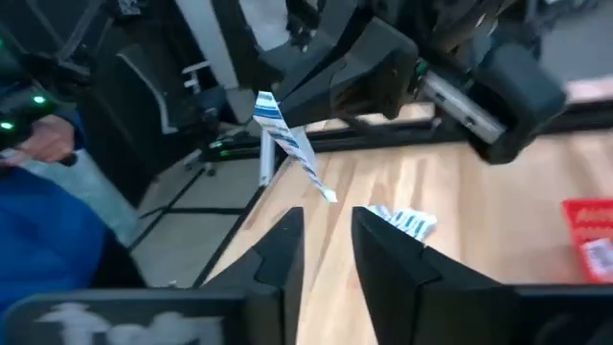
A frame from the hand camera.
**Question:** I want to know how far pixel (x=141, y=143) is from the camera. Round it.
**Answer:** ~2.85 metres

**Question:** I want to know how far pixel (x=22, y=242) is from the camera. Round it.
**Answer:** ~0.61 metres

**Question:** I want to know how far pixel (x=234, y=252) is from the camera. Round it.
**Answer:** ~0.54 metres

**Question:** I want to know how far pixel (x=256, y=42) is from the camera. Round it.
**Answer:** ~0.63 metres

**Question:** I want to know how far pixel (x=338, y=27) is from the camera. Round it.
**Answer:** ~0.16 metres

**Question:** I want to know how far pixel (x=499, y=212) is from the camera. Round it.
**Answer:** ~0.42 metres

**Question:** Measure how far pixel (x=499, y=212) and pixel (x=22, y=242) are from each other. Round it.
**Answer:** ~0.85 metres

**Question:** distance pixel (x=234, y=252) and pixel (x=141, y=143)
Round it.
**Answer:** ~2.72 metres

